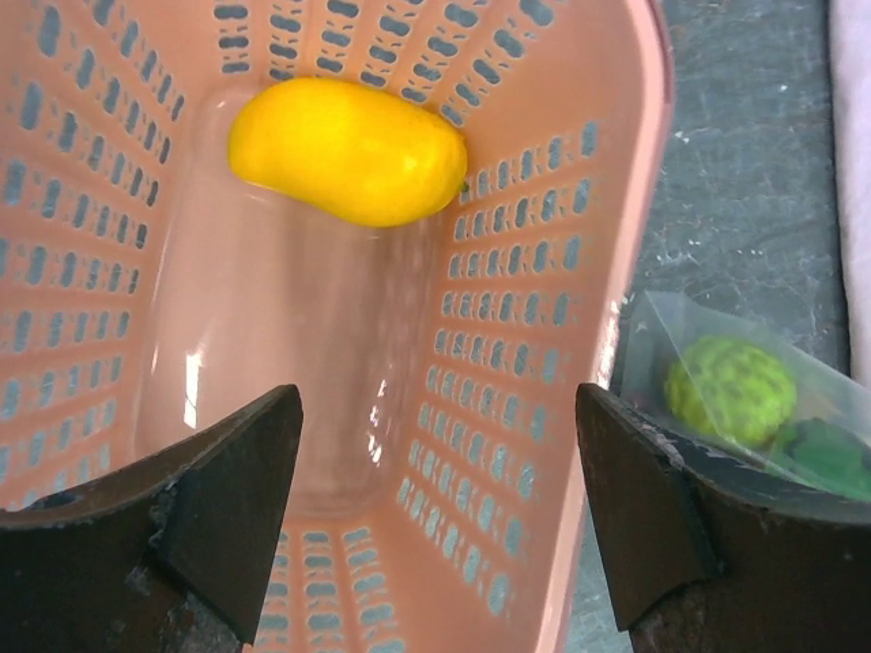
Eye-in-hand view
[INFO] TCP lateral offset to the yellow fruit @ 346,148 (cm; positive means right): -4.3
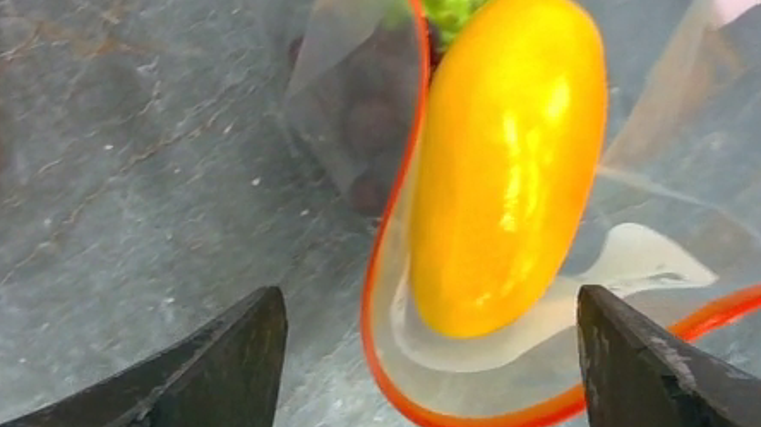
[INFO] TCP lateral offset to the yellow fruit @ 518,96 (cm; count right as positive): +2.7
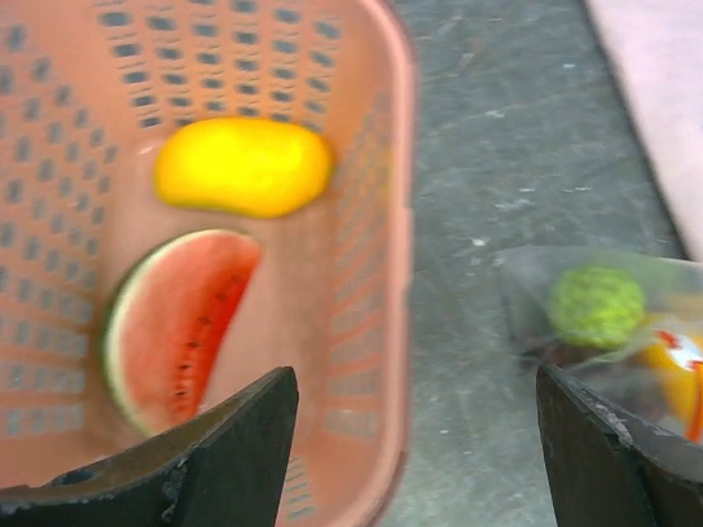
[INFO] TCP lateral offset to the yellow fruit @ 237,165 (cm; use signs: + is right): -11.7
